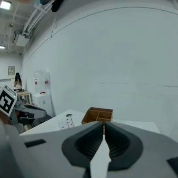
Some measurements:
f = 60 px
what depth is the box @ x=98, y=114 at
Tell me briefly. Looks like 17.4 inches.
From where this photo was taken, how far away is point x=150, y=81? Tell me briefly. Maybe 18.5 inches.
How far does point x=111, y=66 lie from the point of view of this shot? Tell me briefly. 26.3 inches, roughly.
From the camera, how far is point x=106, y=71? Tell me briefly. Close to 27.7 inches.
